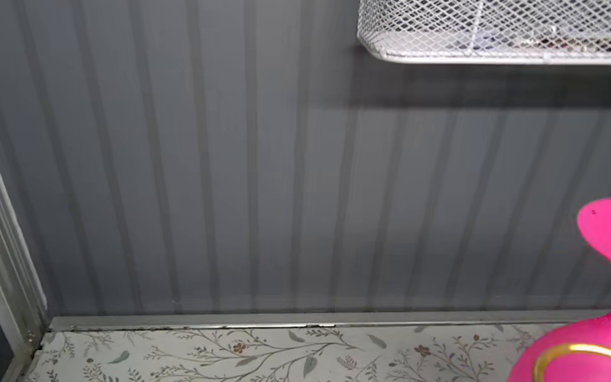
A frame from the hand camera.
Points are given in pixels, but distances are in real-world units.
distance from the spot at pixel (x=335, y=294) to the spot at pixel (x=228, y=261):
16 centimetres.
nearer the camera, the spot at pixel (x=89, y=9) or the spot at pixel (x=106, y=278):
The spot at pixel (x=89, y=9).
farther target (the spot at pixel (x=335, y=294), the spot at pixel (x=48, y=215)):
The spot at pixel (x=335, y=294).
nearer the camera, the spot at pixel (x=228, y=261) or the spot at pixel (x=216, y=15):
The spot at pixel (x=216, y=15).
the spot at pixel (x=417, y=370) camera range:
53 centimetres.
